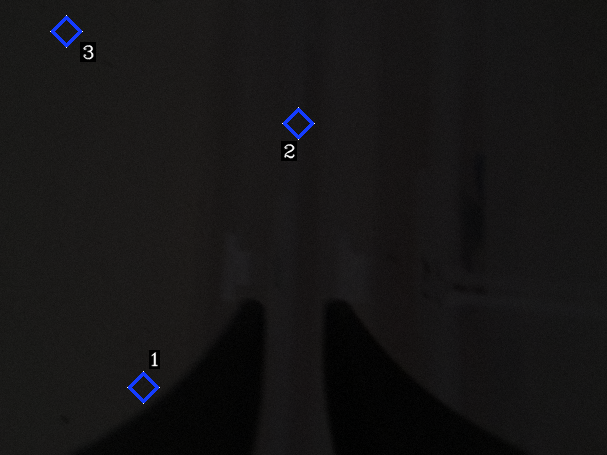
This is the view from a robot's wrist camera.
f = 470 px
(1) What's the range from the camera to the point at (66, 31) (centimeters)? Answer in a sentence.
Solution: From the viewpoint of this photo, the point at (66, 31) is 21.1 cm away.
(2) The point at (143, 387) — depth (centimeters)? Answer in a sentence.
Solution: The point at (143, 387) has a depth from the camera of 22.0 cm.
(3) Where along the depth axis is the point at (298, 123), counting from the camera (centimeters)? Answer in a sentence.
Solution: The camera depth at the point at (298, 123) is 27.1 cm.
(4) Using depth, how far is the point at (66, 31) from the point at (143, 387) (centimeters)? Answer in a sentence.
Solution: In the real scene, the point at (66, 31) and the point at (143, 387) are separated by 16.6 cm, point to point.
